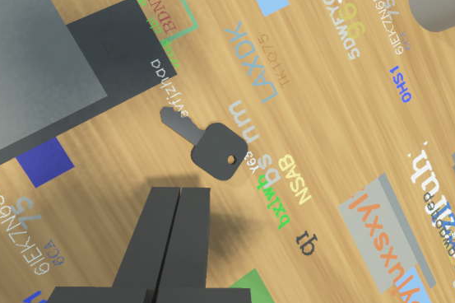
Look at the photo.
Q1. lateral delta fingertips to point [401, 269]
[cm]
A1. right by 11 cm

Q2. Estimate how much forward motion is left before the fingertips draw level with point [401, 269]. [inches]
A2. approx. 1 in

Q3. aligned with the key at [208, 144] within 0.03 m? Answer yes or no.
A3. yes

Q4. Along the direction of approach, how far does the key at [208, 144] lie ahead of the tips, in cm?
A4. approx. 2 cm

